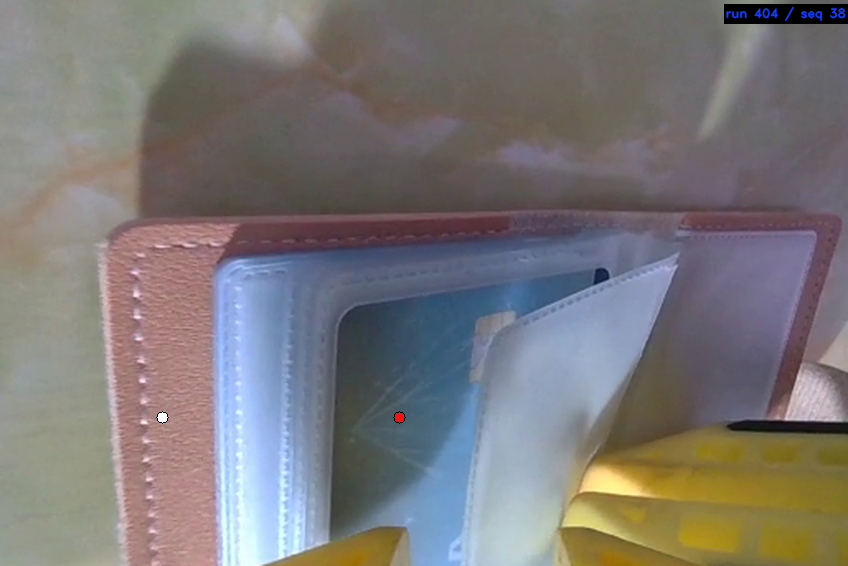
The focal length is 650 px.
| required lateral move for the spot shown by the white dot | left |
